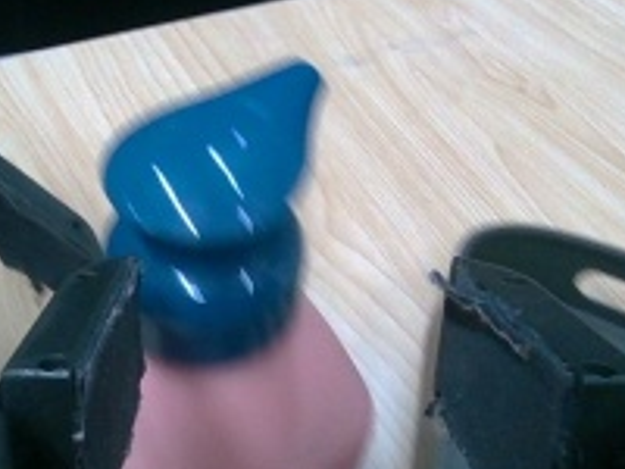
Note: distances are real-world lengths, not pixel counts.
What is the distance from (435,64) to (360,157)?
103 millimetres

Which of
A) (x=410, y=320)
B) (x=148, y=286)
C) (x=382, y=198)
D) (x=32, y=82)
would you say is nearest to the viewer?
(x=148, y=286)

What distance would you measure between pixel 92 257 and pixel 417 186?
0.205 meters

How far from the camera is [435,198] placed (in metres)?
0.331

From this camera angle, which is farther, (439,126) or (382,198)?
(439,126)

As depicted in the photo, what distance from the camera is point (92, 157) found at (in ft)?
1.081

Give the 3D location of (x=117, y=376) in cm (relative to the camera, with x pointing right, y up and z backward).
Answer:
(-2.3, -1.7, -7.8)

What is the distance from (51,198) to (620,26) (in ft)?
1.354

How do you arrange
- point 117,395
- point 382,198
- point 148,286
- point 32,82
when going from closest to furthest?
point 117,395
point 148,286
point 382,198
point 32,82

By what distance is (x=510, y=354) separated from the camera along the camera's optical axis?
0.083 m

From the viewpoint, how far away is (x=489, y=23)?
454 millimetres

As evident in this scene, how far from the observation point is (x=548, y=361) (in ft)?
0.252

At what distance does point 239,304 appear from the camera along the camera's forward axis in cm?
11.9

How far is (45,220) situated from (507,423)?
118 mm

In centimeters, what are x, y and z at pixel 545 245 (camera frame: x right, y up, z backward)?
(8.5, -0.5, -26.5)

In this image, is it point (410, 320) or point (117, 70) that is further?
point (117, 70)

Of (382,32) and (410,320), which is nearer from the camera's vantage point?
(410,320)

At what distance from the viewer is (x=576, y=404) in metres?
0.073

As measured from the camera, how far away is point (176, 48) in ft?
1.327

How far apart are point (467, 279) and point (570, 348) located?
0.069 feet

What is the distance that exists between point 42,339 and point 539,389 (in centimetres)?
5.5

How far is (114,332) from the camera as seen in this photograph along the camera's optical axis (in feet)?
0.249

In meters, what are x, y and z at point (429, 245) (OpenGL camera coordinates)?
(0.050, -0.005, -0.308)
